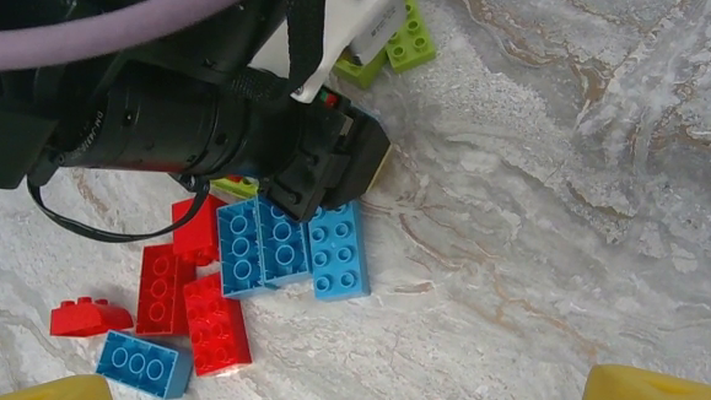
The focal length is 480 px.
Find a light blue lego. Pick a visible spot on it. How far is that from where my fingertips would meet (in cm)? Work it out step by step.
Where the fingertips would meet: pixel (348, 393), depth ≈ 9.3 cm
Light blue lego: pixel (238, 238), depth ≈ 32.5 cm
Forward = object depth - fingertip depth = 32.5 - 9.3 = 23.2 cm
Right of the fingertips ≈ -7.2 cm
Down from the fingertips ≈ -1.7 cm
Straight-line distance = √(forward² + right² + down²) = √(23.2² + (-7.2)² + (-1.7)²) = 24.4 cm
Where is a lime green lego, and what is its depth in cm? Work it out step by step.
Position in the image: (361, 76)
Opposite edges: (339, 76), (382, 67)
Apparent span = √((382 - 339)² + (76 - 67)²) = 44 px
Physical span ≈ 3.3 cm
Depth = focal length × physical span / apparent span = 480 × 3.3 / 44 = 36.0 cm
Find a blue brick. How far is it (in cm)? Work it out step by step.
Position in the image: (143, 365)
Opposite edges: (138, 389), (151, 342)
Apparent span = √((151 - 138)² + (389 - 342)²) = 49 px
Physical span ≈ 3.1 cm
Depth = focal length × physical span / apparent span = 480 × 3.1 / 49 = 30.4 cm
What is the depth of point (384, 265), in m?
0.31
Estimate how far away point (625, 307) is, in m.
0.26
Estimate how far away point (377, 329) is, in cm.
30.1
